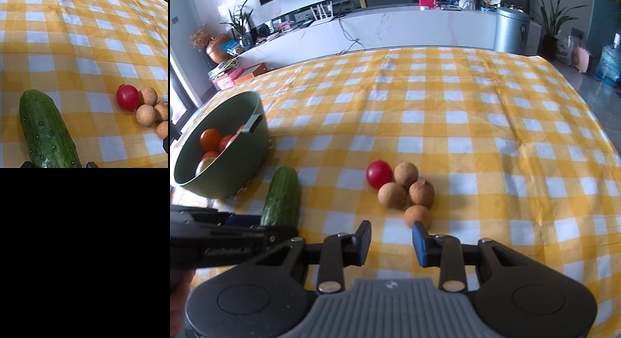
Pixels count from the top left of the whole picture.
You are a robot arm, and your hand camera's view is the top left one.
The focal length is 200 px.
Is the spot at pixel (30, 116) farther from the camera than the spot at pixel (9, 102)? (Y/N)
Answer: N.
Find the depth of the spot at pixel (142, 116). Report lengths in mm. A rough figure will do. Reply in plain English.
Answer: It's 218 mm away.
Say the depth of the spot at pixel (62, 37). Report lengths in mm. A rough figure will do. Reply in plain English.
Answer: 287 mm or so.
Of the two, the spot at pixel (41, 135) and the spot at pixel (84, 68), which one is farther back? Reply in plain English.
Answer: It's the spot at pixel (84, 68).
